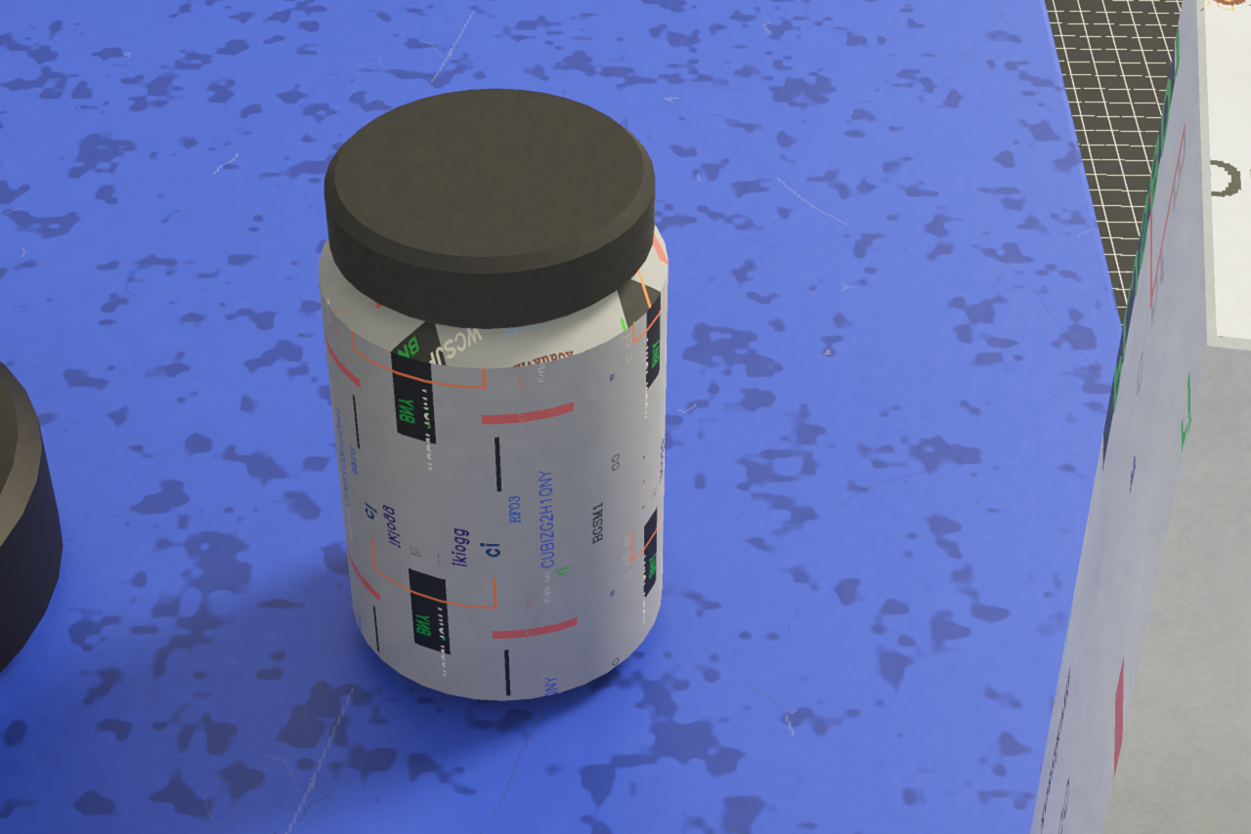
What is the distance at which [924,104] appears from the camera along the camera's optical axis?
609 mm

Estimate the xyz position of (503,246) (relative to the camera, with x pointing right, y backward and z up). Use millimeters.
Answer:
(-20, -367, 29)

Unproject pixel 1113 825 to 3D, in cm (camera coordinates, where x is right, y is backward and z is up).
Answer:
(5.8, -26.1, -4.9)

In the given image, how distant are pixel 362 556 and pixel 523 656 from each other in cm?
3.7

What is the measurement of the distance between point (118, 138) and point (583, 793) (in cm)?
26.6

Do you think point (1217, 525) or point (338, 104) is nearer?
point (1217, 525)

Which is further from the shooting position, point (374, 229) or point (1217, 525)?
point (374, 229)

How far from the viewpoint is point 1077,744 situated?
1.032 ft

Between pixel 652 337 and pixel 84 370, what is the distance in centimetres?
18.0

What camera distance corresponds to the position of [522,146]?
391mm

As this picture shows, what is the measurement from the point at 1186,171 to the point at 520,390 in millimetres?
149

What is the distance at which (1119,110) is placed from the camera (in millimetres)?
1879

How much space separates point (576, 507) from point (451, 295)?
0.052 meters

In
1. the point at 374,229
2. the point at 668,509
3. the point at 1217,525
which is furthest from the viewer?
the point at 668,509

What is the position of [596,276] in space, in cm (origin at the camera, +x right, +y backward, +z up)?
(-0.5, -37.3, 2.4)

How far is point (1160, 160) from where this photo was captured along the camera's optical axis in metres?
0.294

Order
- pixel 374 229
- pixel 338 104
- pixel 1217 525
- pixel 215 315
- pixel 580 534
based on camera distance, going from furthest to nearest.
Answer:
1. pixel 338 104
2. pixel 215 315
3. pixel 580 534
4. pixel 374 229
5. pixel 1217 525

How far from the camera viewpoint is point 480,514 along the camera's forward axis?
0.395 m

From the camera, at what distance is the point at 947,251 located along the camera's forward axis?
554 mm

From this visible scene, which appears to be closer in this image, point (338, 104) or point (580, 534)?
point (580, 534)

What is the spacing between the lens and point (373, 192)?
37.9 centimetres

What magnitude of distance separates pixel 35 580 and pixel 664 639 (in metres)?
0.127

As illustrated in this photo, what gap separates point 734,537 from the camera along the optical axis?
0.471 meters
